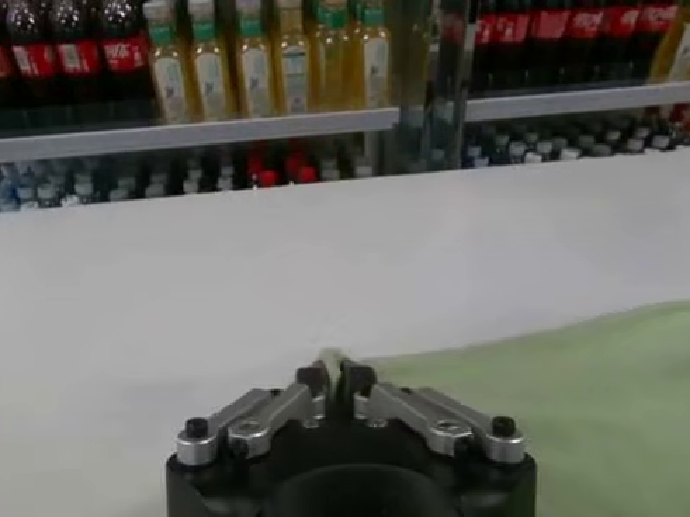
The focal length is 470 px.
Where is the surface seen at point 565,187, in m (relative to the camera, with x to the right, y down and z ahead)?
(0.184, -0.059, 0.405)

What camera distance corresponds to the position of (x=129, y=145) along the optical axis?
0.782m

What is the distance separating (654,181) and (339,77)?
22.07 inches

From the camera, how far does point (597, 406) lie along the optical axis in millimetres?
220

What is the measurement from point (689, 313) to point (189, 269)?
0.296 m

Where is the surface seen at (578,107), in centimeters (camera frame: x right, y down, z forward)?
(44.8, -29.1, 93.3)

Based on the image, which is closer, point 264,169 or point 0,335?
point 0,335

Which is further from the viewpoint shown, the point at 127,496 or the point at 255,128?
the point at 255,128

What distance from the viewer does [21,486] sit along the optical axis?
176 mm

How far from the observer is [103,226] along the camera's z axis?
347 mm

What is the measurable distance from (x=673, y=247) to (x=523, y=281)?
12.0 centimetres

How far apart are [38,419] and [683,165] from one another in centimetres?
53.3

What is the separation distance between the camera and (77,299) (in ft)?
0.896

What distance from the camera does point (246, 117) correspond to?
823mm

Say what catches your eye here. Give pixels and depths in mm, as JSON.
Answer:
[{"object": "shirt", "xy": [616, 406], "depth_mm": 220}]

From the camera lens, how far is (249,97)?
80.7cm

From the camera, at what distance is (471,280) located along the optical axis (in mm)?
299

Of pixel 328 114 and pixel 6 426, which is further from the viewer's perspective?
pixel 328 114
